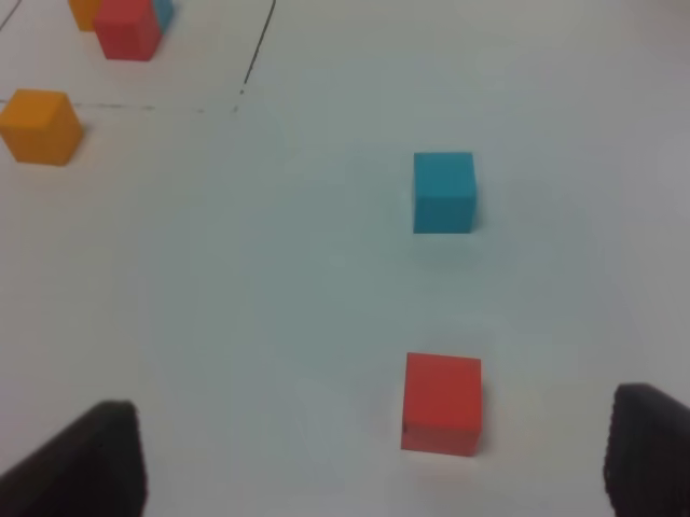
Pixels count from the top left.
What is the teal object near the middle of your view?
A small cube-shaped block
How far away does the point at <539, 365> sit from the point where this was shot (m)? Number only.
0.387
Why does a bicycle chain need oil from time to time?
Oil reduces friction and helps keep the chain from rusting and wearing out.
Please tell me the depth of the point at <593, 82> as seen from the camera. In m, please. Number only.
0.554
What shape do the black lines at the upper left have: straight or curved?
Straight
Which of these two is further from the camera: the orange cube at <39, 125>, the point at <492, 494>?
orange cube at <39, 125>
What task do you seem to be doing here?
Picking up or sorting coloured blocks
